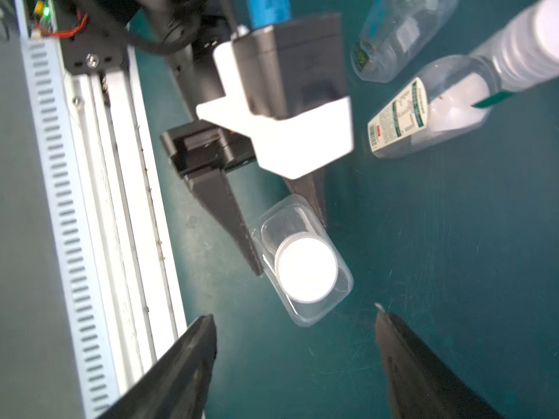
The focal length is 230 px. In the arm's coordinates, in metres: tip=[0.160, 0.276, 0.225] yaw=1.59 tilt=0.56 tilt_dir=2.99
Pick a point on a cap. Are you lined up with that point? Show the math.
Cap: pixel (306, 270)
Spot straight below the gripper: (285, 294)
Gap right in the image ≈ 0.012 m
Gap up in the image ≈ 0.014 m
Image right, in the arm's axes = (cos(yaw), sin(yaw)) = (cos(1.59), sin(1.59)) = (-0.019, 1.000)
Image up, in the arm's axes = (-sin(yaw), cos(yaw)) = (-1.000, -0.019)
Move = gap right * image right + gap up * image up = 0.012 * (-0.019, 1.000) + 0.014 * (-1.000, -0.019) = (-0.014, 0.012) m
Goal = tip + move = (0.160, 0.276) + (-0.014, 0.012) = (0.146, 0.288) m
Length of the move = sqrt((-0.014)^2 + 0.012^2) = 0.018 m
Lined up (within 0.02 m)? 0.018 < 0.02, so yes
